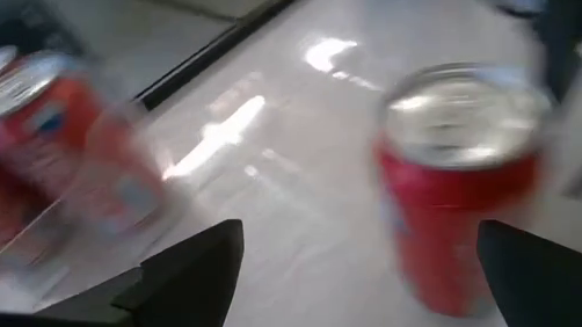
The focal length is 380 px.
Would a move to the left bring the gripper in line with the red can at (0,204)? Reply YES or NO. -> YES
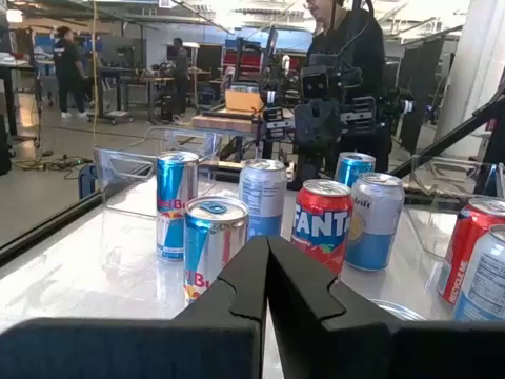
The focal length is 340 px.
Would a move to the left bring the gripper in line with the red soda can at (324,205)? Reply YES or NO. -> NO
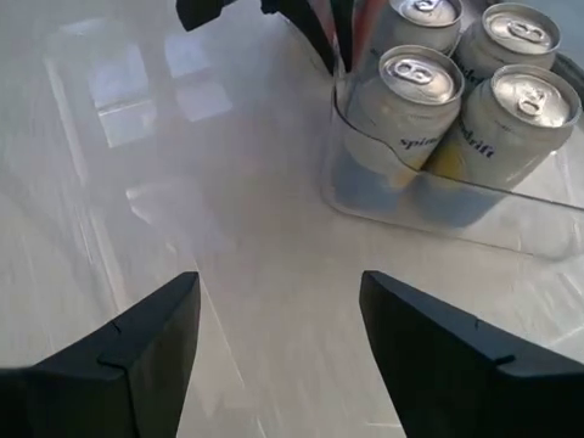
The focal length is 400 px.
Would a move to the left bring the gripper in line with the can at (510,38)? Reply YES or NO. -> NO
